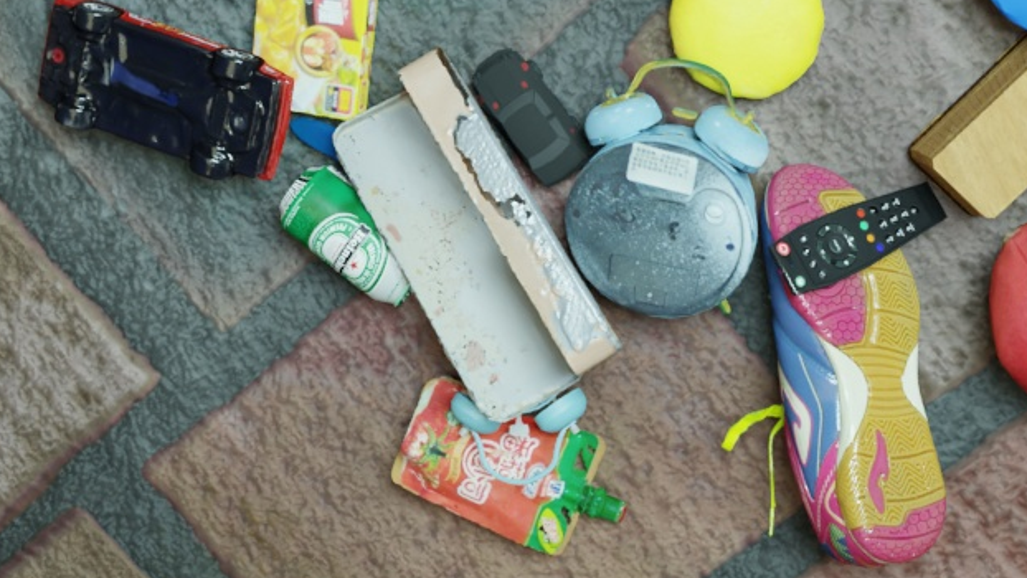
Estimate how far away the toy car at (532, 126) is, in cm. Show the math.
Opposite edges: (488, 56), (578, 172)
True span ≈ 9.3 cm
Span in the image = √((578 - 488)² + (172 - 56)²) = 147 px
Focal length ≈ 1520 px
Distance from the camera = focal length · true span / span in the image = 1520 · 9.3 / 147 = 96.2 cm
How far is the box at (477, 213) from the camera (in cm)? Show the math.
Opposite edges: (383, 102), (558, 401)
True span ≈ 21.2 cm
Span in the image = √((558 - 383)² + (401 - 102)²) = 346 px
Distance from the camera = focal length · true span / span in the image = 1520 · 21.2 / 346 = 93.1 cm
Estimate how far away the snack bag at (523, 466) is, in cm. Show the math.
Opposite edges: (407, 429), (623, 513)
True span ≈ 15.4 cm
Span in the image = √((623 - 407)² + (513 - 429)²) = 232 px
Distance from the camera = focal length · true span / span in the image = 1520 · 15.4 / 232 = 100.9 cm
